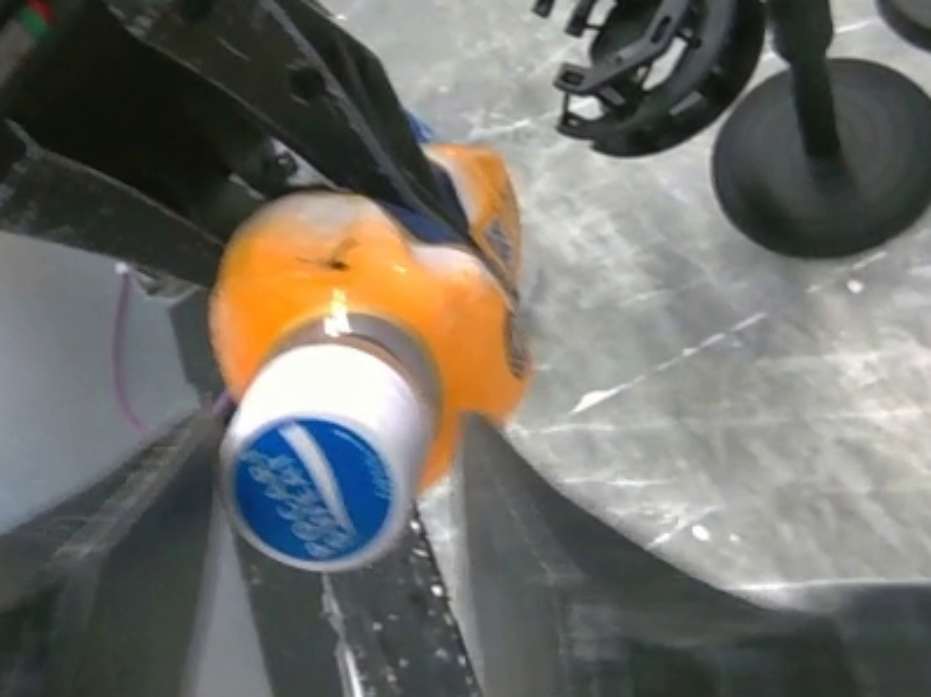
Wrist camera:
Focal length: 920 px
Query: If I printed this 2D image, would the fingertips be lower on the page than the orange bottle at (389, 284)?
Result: Yes.
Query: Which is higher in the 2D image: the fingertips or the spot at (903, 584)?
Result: The fingertips.
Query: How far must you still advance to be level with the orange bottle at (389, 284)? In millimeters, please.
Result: 27 mm.
